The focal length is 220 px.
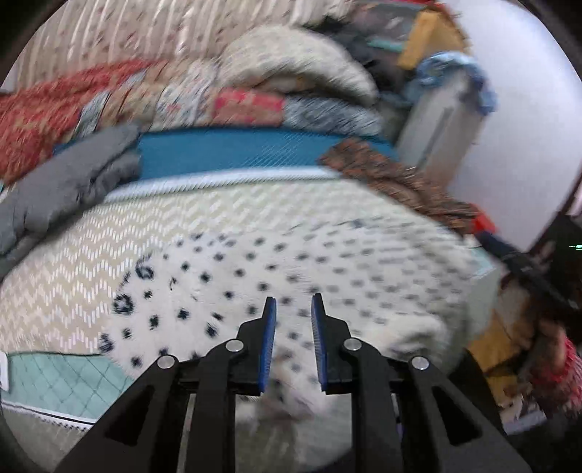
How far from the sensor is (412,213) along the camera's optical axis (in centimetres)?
51.9

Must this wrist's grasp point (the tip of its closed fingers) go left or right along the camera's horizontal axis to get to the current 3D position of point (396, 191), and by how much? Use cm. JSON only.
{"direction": "right", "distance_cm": 28.3}

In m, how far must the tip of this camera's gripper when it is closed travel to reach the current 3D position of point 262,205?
0.292

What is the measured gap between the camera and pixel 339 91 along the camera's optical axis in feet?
2.383

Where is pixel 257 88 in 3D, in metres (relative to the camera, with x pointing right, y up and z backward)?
(-0.129, 0.596, -0.680)

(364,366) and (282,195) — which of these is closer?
(364,366)

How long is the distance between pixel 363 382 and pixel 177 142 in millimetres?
646

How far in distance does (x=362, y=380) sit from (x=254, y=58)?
94.8cm

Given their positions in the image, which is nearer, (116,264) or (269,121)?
(116,264)

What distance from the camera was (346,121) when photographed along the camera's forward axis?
769 millimetres

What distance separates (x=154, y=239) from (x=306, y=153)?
46.8 centimetres

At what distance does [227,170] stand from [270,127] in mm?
338

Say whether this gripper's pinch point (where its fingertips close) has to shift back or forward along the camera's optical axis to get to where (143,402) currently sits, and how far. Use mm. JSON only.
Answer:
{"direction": "back", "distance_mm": 83}

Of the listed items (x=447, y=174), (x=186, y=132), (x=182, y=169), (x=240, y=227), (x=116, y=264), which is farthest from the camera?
(x=447, y=174)

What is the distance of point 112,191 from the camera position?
0.328 metres

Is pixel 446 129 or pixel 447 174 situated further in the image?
pixel 447 174

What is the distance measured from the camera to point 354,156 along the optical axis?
59.9 centimetres

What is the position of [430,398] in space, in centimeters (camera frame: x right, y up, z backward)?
(4.4, -4.8, -4.8)

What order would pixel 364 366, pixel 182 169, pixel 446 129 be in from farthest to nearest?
pixel 446 129, pixel 182 169, pixel 364 366

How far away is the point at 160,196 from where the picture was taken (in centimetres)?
35.3

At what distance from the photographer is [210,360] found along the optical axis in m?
0.069

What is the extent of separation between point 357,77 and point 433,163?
1.679 feet

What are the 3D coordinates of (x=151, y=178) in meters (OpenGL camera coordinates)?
(-0.291, 0.142, -0.383)

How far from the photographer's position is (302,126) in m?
0.725

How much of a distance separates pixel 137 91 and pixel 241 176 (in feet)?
1.807

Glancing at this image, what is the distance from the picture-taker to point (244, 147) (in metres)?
0.547

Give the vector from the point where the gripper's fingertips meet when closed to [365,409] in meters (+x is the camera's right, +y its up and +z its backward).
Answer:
(0.021, -0.012, 0.082)
